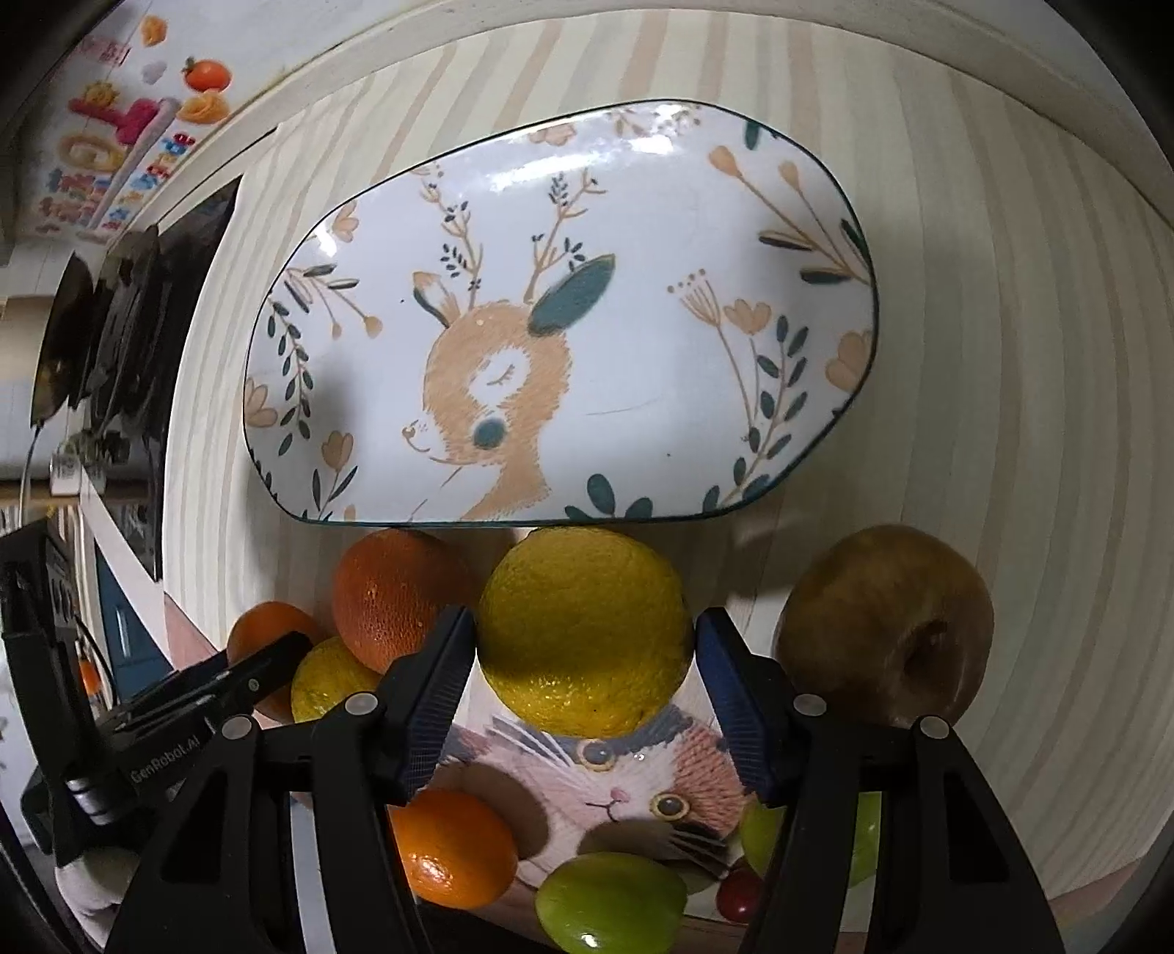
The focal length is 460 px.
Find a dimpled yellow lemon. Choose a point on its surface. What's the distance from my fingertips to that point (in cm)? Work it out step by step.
Where the fingertips would meet: at (587, 624), depth: about 12.9 cm
Dimpled yellow lemon: at (585, 647), depth: about 10.2 cm
Ahead = object depth - fingertip depth = 10.2 - 12.9 = -2.7 cm
Right of the fingertips: about -0.1 cm
Down from the fingertips: about -0.2 cm
Distance = sqrt(ahead^2 + right^2 + down^2) = sqrt((-2.7)^2 + (-0.1)^2 + (-0.2)^2) = 2.7 cm
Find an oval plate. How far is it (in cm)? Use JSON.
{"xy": [621, 312], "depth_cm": 14.7}
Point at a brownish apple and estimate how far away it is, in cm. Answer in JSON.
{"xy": [886, 627], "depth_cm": 8.2}
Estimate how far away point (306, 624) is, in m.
0.187
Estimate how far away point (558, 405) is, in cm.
15.4
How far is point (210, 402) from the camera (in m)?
0.246
